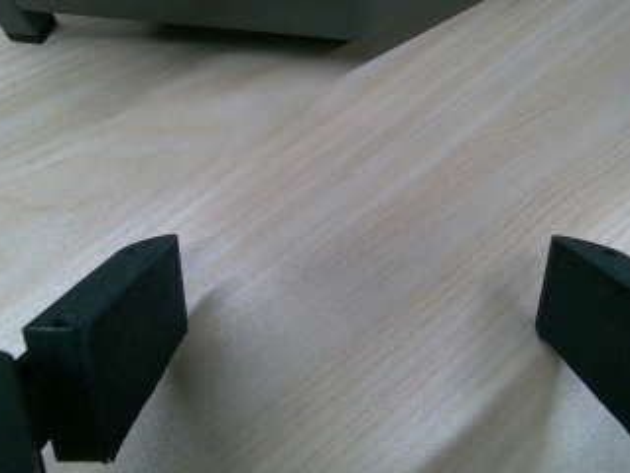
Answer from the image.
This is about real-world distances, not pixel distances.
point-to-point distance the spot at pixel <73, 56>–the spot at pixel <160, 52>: 3 cm
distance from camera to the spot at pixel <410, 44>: 15 cm
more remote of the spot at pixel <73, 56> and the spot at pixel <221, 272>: The spot at pixel <73, 56>
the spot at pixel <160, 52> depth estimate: 15 cm
